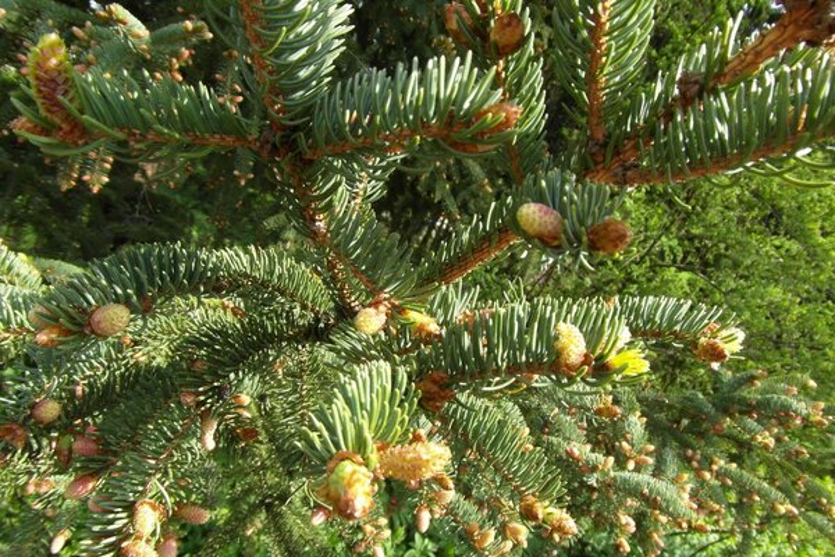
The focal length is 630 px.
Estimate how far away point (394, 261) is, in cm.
26.4
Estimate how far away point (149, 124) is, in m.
0.20
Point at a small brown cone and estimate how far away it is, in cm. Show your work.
Location: (415, 461)
Edges: (379, 467), (451, 456)
Size in the image = √((451 − 379)² + (467 − 456)²) = 73 px
True size ≈ 2.2 cm
Depth = focal length × true size ÷ size in the image = 630 × 2.2 ÷ 73 = 19.0 cm
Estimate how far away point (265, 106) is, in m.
0.22
